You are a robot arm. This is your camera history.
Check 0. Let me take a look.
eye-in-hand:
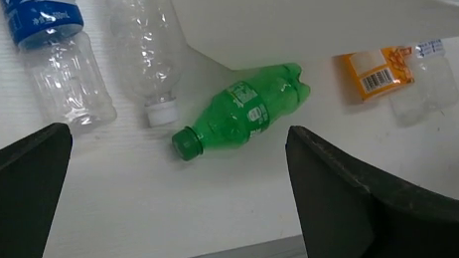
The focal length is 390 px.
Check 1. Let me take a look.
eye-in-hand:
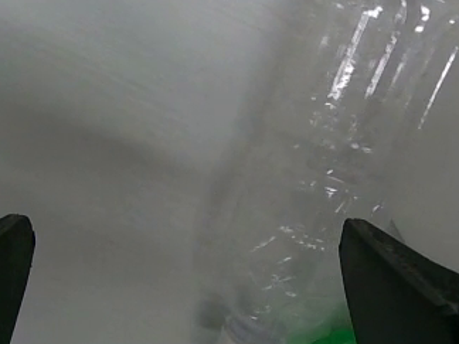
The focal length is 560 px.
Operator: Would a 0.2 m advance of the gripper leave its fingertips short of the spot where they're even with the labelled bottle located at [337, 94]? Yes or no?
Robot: No.
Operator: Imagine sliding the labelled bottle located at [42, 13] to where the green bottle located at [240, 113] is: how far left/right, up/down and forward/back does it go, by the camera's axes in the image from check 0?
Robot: Right 0.175 m; down 0.087 m; forward 0.057 m.
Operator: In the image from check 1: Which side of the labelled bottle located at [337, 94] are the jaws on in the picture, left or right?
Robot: Left.
